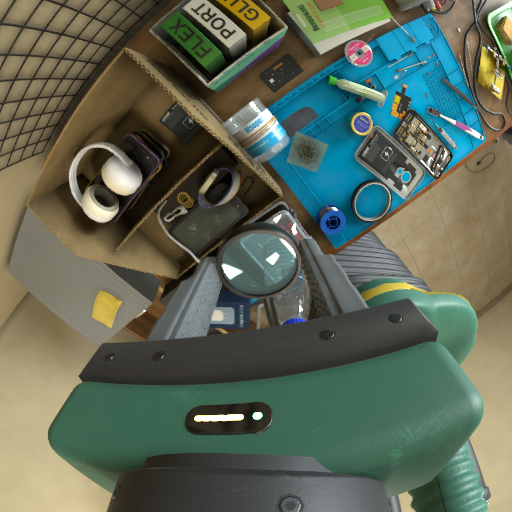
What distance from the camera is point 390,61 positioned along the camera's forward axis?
0.304m

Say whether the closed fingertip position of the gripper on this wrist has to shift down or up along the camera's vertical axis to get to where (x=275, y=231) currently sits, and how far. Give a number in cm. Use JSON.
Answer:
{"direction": "up", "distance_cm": 2.1}

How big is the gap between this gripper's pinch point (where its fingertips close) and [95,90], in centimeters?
26.4

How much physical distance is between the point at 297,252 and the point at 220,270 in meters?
0.056

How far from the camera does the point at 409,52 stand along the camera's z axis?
28.7cm

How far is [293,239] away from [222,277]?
0.191 feet

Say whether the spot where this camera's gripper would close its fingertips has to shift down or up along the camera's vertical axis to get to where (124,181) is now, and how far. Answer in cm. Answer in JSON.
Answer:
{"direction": "up", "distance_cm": 10.0}

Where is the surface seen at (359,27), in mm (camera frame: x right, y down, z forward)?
(161, -355, 258)

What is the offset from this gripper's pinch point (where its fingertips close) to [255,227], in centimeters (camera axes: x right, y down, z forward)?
(-0.3, -2.4, -2.0)

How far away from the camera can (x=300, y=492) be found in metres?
0.025

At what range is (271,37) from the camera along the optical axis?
0.221 m

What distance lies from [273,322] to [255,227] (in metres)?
0.091

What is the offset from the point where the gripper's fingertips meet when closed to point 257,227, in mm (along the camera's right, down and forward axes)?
(-1, -24, -20)

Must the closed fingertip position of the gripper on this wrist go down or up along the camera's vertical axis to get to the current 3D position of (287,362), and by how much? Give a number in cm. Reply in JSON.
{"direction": "down", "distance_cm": 2.1}

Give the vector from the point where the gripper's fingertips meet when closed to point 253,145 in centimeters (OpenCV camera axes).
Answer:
(-0.6, -16.0, 14.9)

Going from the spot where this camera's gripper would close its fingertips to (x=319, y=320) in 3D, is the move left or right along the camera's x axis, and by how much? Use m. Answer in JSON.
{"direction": "right", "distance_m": 0.017}

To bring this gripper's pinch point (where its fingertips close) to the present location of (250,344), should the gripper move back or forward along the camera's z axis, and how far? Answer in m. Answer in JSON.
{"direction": "back", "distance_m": 0.117}

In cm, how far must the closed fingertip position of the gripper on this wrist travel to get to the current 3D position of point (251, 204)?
28.4

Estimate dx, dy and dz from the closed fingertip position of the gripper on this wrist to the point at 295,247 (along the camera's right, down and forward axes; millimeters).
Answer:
(25, -11, -14)

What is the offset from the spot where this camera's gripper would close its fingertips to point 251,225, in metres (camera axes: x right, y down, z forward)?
(-0.005, -0.025, -0.017)
